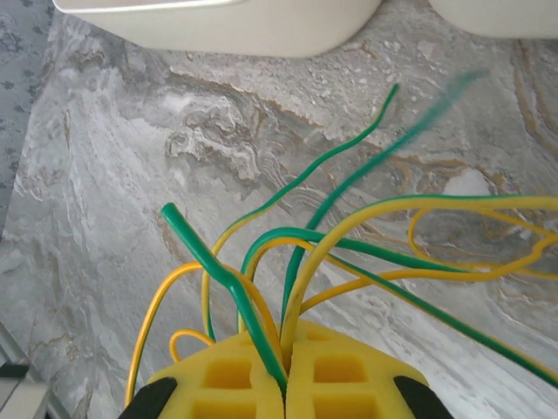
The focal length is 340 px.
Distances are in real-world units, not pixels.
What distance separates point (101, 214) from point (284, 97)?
21.8 centimetres

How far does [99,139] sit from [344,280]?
289 millimetres

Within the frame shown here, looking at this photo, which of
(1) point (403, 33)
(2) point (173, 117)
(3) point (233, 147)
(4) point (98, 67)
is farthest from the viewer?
(4) point (98, 67)

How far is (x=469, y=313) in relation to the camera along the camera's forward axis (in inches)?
5.95

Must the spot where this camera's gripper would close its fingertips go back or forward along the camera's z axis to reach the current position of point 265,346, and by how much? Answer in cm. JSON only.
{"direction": "back", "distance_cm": 2.5}

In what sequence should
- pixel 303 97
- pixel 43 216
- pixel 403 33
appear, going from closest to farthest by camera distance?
pixel 403 33 → pixel 303 97 → pixel 43 216

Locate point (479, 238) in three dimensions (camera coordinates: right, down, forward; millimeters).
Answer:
(89, 13, 152)

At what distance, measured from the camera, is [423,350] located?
0.160 meters

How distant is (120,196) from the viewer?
0.310 meters

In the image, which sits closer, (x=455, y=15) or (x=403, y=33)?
(x=455, y=15)

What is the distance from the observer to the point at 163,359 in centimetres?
25.8

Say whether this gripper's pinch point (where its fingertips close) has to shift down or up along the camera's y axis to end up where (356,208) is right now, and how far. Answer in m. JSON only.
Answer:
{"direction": "up", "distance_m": 0.036}

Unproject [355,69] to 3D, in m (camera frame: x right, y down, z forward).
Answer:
(0.043, -0.080, 0.194)

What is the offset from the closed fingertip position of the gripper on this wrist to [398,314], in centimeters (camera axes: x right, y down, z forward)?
(5.8, 1.6, 7.4)

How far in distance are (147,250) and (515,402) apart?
0.837 feet

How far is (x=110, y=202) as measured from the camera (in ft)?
1.048

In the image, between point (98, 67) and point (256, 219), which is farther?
point (98, 67)

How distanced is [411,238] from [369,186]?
1.39 inches

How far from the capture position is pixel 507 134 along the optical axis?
0.150 meters

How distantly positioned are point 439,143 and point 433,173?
1.5 centimetres

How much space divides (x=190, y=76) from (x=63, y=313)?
0.898 feet

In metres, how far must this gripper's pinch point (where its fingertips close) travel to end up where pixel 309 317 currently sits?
0.105

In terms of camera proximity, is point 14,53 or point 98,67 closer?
point 98,67

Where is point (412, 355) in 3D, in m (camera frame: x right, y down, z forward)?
(0.064, 0.070, 0.162)

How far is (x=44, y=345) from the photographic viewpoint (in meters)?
0.364

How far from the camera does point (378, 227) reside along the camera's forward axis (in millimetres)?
178

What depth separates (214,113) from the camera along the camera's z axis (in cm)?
25.3
